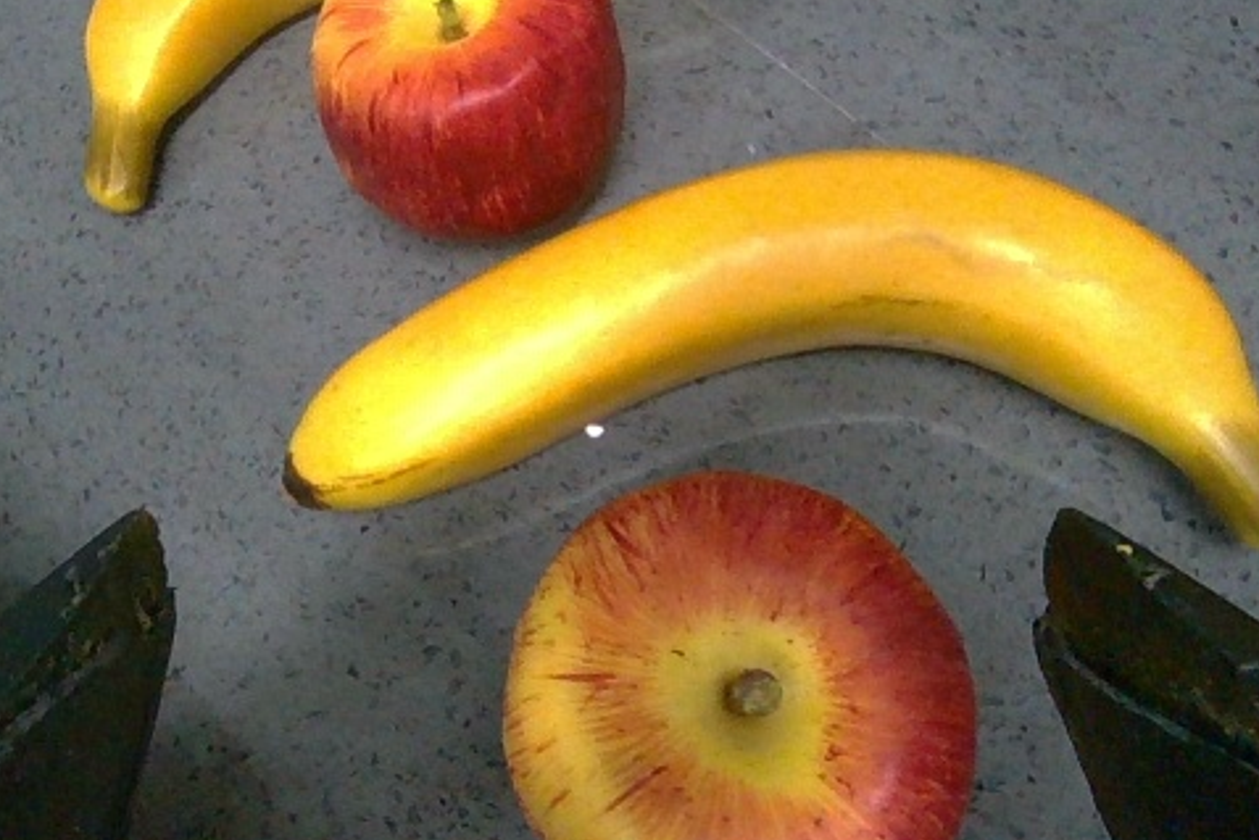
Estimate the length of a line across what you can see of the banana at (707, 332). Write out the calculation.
True span ~ 15.6 cm
Edges: (408, 319), (1245, 358)
Apparent span = sqrt((1245 - 408)**2 + (358 - 319)**2) = 838 px
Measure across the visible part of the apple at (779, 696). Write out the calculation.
True span ~ 6.3 cm
Edges: (507, 696), (973, 696)
Apparent span = 973 - 507 = 466 px
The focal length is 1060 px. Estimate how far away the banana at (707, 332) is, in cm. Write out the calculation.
Distance from the camera = focal length * true span / apparent span = 1060 * 15.6 / 838 = 19.7 cm
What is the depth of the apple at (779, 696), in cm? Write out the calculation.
Distance from the camera = focal length * true span / apparent span = 1060 * 6.3 / 466 = 14.3 cm
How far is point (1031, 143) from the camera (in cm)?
24.8
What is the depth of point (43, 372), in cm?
25.9
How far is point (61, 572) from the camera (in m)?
0.083
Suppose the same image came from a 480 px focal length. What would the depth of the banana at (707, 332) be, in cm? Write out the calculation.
Distance from the camera = focal length * true span / apparent span = 480 * 15.6 / 838 = 8.9 cm
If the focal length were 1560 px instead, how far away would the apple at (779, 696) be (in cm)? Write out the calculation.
Distance from the camera = focal length * true span / apparent span = 1560 * 6.3 / 466 = 21.1 cm
